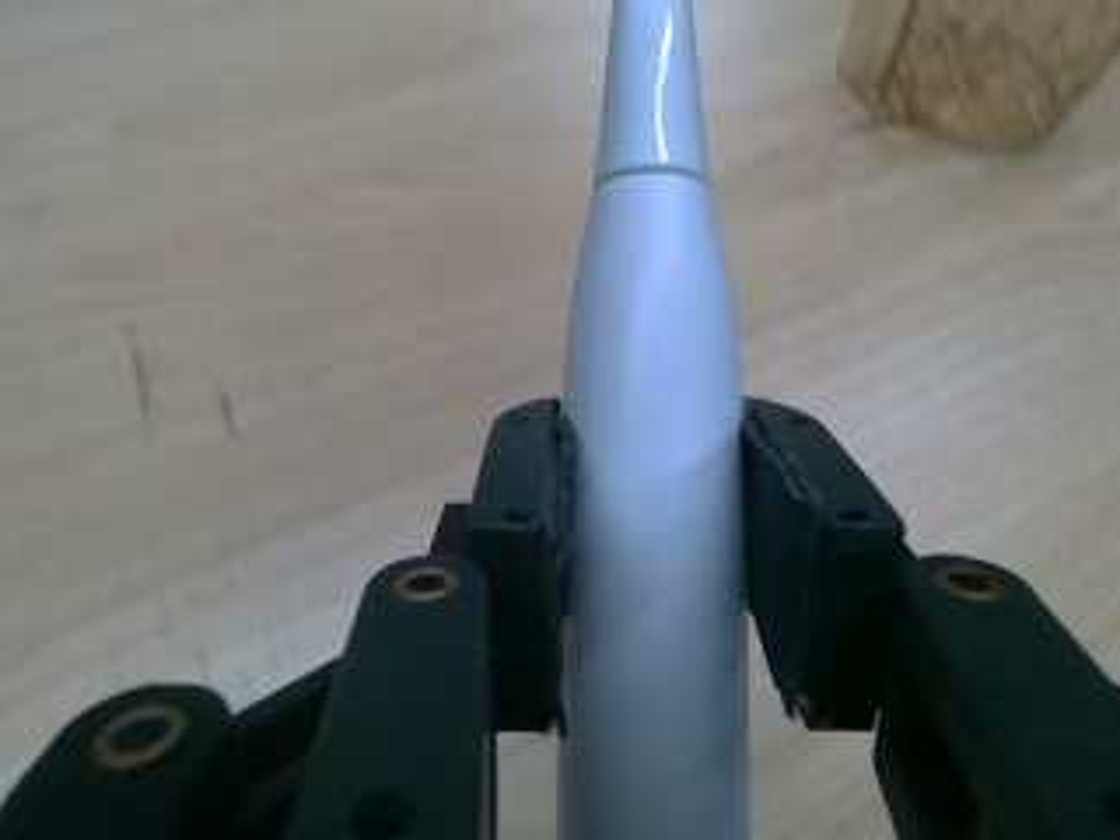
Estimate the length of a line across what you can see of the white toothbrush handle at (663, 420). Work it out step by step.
Real span ≈ 2.0 cm
Edge pixels: (572, 420), (740, 420)
Span in pixels = 740 − 572 = 168 px
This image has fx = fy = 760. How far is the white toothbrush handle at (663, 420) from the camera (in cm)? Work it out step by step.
Distance from the camera = focal length × real span / span in pixels = 760 × 2.0 / 168 = 9.0 cm
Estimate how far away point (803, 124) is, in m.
0.27
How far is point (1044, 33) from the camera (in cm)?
22.7
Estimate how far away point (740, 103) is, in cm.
27.3
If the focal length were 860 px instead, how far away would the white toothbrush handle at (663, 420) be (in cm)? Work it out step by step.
Distance from the camera = focal length × real span / span in pixels = 860 × 2.0 / 168 = 10.2 cm
